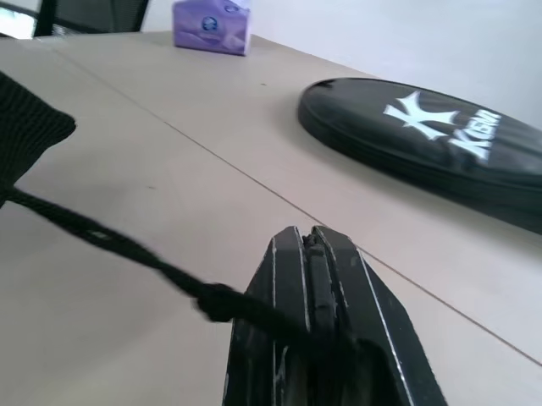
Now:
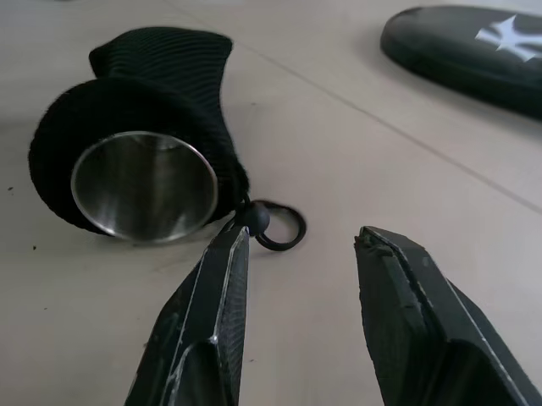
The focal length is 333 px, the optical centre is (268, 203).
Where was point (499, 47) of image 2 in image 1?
[405, 124]
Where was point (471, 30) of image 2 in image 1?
[379, 106]
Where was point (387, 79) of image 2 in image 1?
[302, 153]
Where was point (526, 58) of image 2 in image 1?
[430, 136]
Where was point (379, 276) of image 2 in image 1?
on the gripper
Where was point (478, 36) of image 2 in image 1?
[385, 112]
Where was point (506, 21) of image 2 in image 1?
[410, 97]
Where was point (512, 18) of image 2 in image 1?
[417, 94]
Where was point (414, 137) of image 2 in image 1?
[328, 222]
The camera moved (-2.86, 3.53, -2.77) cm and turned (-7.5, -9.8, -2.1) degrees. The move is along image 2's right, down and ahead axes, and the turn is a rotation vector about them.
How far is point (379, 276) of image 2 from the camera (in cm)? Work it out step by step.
Match in image 1: it moves with the camera, so can't triangulate
Depth ≈ 7.6 cm
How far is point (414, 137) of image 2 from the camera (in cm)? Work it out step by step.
Match in image 1: (328, 222)
Lens distortion: small
With the camera's turn undone = (328, 222) rotated by (7.5, 9.8, 2.1) degrees = (389, 181)
Parallax in y = 181 − 137 = 44 px
Pixels from centre = 181 − 203 = -22 px
Depth = (focal length × move down − pixels from centre × move ahead) ÷ parallax = (333 × 3.53 − (-22) × (-2.77)) ÷ 44 = (1175.49 − 60.94) ÷ 44 = 1114.55 ÷ 44 = 25.3 cm
